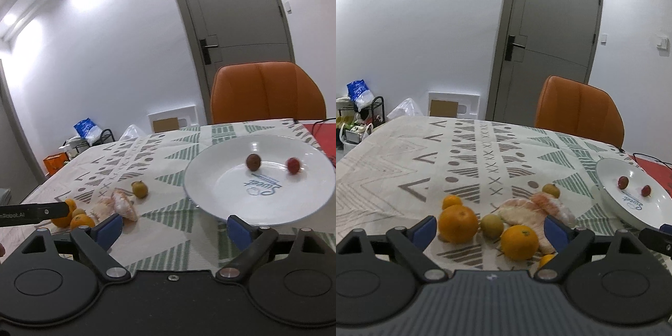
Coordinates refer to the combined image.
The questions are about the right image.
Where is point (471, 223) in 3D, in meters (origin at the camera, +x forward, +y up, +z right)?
(0.182, -0.055, -0.031)

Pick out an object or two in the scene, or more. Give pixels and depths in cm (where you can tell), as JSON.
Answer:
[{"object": "smaller orange", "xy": [452, 202]}, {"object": "small green-yellow fruit", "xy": [492, 225], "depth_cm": 19.6}]

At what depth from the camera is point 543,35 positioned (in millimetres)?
1292

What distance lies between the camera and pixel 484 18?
1188mm

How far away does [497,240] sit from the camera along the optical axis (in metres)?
0.201

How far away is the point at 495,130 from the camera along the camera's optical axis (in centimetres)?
45.3

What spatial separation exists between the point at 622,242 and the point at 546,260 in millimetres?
103

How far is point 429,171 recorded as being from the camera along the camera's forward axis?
0.270 meters

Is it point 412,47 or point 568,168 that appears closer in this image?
point 568,168

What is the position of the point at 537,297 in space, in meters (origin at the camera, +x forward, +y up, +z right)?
(0.048, -0.039, 0.011)

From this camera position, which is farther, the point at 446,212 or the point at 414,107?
the point at 414,107

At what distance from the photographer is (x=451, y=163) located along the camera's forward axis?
11.76 inches

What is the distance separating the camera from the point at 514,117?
5.480 feet

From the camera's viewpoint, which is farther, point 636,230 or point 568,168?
point 568,168

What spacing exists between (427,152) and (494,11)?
58.47 inches

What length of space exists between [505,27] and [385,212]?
5.215ft

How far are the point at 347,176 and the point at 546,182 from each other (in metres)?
0.317

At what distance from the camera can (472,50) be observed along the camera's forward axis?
1.330m
